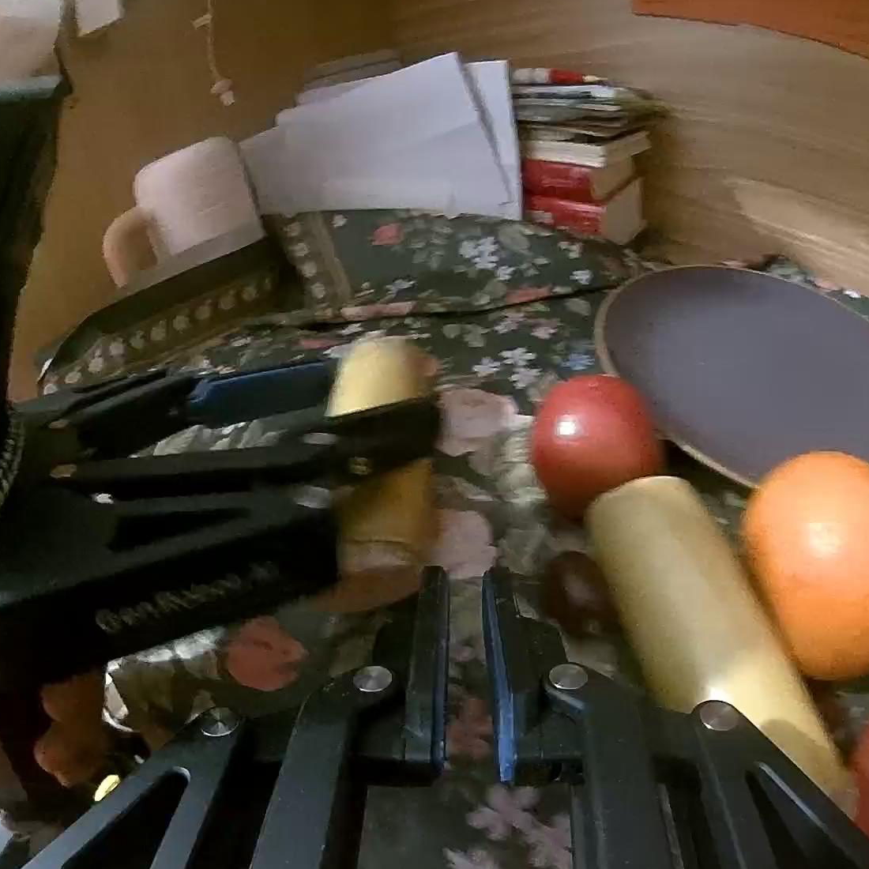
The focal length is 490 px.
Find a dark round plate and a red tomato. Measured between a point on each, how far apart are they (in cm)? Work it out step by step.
Dark round plate: pixel (751, 367), depth ≈ 20.9 cm
Red tomato: pixel (593, 438), depth ≈ 14.4 cm
Offset across the image ≈ 11.4 cm
Depth offset = 20.9 − 14.4 = 6.5 cm
Distance = √(offset across the image² + depth offset²) = √(11.4² + 6.5²) = 13.1 cm
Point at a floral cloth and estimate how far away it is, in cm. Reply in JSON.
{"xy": [461, 863], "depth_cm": 8.9}
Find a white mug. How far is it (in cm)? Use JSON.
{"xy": [193, 196], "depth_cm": 26.1}
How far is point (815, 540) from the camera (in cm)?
8.9
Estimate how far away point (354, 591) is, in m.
0.12
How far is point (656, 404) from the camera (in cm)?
18.8
